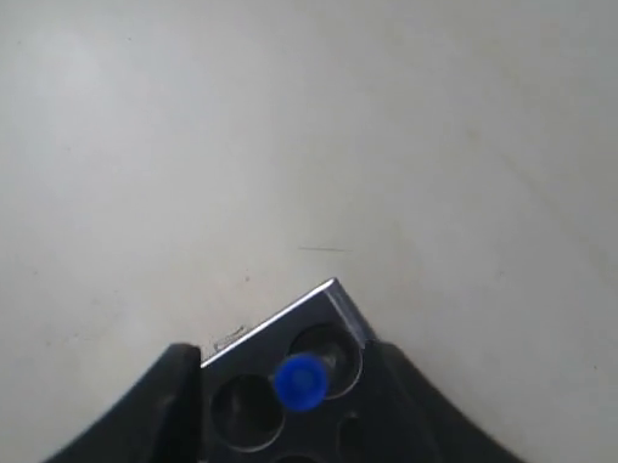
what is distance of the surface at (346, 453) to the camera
6.5 inches
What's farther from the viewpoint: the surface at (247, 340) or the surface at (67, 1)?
the surface at (67, 1)
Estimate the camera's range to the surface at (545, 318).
10.0 inches
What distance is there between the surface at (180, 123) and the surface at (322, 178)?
2.9 inches
